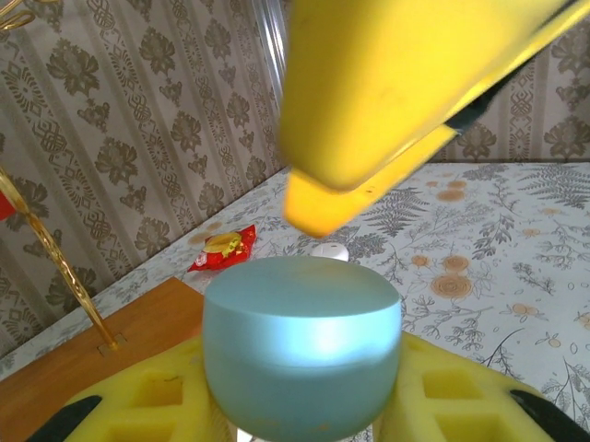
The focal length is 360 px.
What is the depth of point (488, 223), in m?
0.46
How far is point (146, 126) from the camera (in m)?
0.58
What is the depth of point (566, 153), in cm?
59.7
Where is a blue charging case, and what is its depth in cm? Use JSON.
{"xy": [301, 331], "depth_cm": 5.3}
